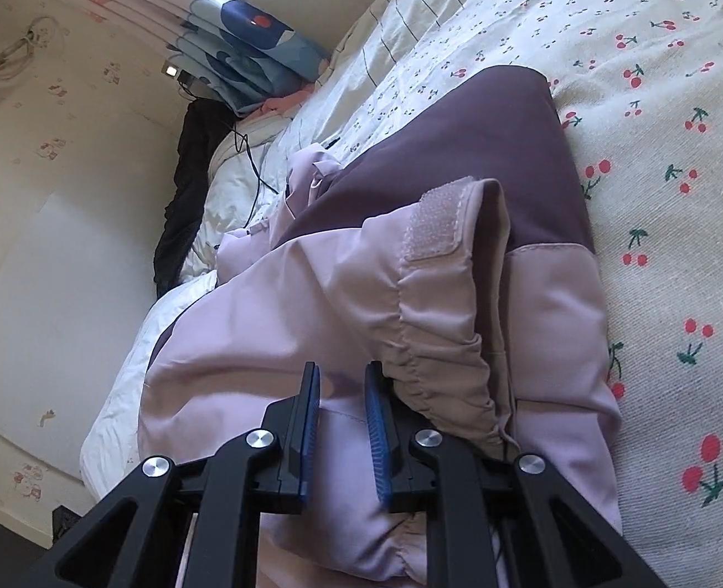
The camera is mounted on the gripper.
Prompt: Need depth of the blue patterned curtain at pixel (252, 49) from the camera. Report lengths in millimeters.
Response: Its depth is about 713 millimeters.

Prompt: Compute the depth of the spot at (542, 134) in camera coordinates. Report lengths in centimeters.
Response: The camera is 11.0 centimeters from the spot at (542, 134).

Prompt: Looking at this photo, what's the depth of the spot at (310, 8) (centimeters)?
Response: About 67.3 centimeters from the camera.

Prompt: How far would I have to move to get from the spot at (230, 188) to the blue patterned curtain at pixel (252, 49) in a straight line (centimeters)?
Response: About 40.1 centimeters apart.

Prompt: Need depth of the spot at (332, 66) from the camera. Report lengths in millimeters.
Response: I'd say 726 millimeters.

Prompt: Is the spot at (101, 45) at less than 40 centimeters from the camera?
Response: no

